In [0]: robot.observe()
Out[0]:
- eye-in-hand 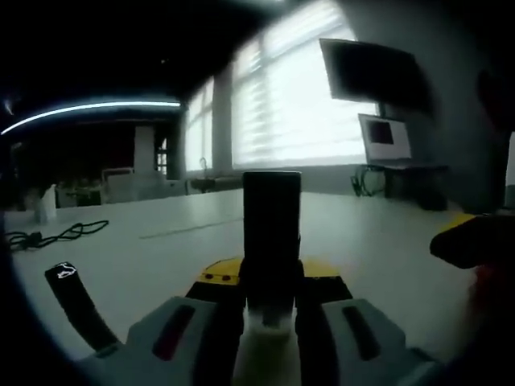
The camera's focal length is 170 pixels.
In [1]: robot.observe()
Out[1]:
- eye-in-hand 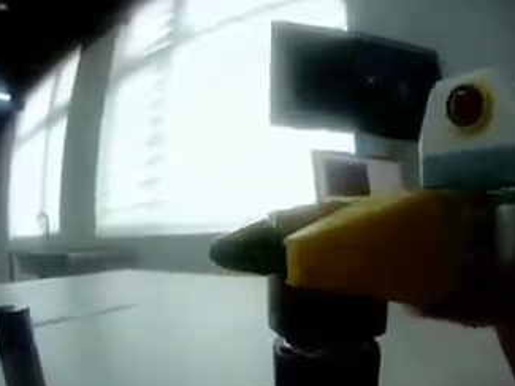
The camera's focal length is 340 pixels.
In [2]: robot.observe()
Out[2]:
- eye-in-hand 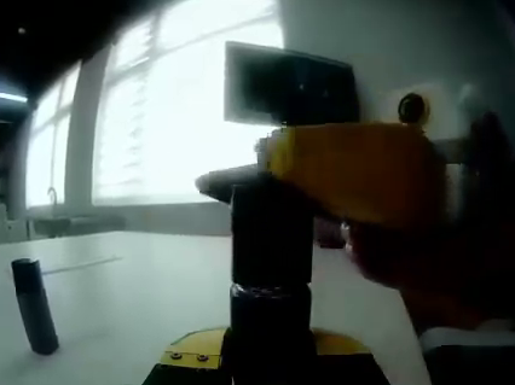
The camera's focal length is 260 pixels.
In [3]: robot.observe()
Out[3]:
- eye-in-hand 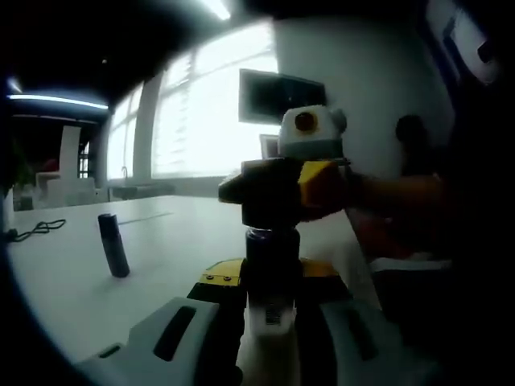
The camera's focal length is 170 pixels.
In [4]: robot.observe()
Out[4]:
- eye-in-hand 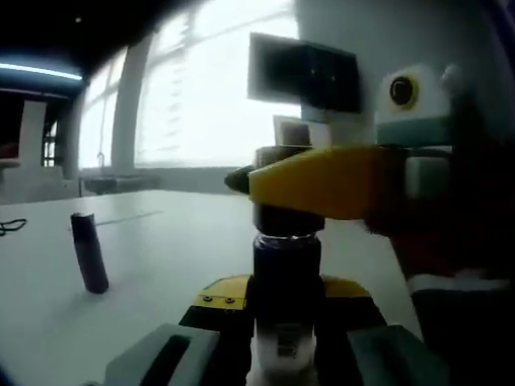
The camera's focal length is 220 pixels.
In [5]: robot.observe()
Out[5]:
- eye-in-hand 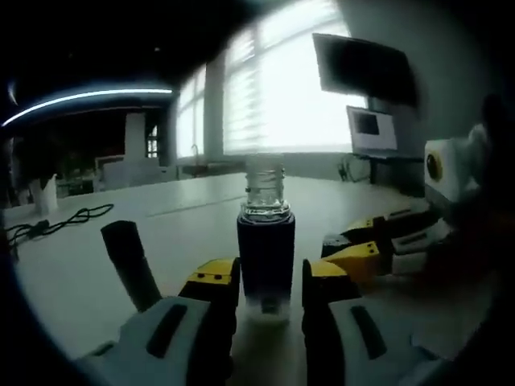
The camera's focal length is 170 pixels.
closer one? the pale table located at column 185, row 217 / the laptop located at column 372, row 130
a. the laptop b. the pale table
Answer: b.
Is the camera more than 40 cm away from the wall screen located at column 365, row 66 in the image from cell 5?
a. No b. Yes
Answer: b.
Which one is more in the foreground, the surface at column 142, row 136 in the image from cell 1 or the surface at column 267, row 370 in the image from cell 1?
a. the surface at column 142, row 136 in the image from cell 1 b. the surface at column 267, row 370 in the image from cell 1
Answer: b.
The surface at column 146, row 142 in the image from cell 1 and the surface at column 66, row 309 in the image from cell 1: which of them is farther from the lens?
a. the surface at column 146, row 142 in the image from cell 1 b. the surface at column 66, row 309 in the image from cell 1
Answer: a.
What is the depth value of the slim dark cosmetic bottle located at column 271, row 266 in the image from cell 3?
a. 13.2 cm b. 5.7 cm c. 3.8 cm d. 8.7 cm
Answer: d.
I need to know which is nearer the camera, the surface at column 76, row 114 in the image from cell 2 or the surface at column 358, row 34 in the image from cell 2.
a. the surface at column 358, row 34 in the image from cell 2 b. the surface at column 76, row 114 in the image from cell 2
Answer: a.
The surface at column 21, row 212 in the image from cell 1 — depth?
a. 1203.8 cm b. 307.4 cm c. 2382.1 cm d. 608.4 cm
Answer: b.
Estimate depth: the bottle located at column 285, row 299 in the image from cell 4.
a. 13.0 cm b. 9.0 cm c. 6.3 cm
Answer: b.
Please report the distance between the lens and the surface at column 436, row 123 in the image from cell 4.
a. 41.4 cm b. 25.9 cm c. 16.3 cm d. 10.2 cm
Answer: d.
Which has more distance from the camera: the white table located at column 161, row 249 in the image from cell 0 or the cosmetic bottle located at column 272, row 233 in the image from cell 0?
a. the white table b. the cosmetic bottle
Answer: a.
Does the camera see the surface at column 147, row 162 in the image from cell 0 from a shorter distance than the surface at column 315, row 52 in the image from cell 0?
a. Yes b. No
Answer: b.
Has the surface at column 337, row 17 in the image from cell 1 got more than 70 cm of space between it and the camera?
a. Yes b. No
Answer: a.
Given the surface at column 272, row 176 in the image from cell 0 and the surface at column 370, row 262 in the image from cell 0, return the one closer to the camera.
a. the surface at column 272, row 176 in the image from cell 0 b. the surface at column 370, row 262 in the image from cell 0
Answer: a.
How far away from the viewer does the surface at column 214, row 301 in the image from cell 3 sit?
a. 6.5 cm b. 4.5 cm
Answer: a.
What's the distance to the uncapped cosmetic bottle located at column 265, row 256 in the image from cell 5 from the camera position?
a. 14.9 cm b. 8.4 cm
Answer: b.
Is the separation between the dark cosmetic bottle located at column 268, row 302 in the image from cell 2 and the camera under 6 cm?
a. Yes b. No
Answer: b.
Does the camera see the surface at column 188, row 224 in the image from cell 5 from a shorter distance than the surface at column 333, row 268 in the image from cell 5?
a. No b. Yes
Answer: a.
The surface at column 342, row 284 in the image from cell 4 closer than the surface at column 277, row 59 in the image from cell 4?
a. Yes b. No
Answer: a.
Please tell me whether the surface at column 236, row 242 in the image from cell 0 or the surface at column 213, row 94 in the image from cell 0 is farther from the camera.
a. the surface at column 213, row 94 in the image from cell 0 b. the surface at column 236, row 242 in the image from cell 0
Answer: a.
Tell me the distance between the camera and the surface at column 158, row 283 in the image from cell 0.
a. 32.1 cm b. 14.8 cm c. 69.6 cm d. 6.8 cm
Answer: b.
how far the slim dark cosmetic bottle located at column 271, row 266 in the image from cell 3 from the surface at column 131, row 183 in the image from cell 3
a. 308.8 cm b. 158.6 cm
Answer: a.
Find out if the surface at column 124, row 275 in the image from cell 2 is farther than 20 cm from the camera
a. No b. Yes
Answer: b.
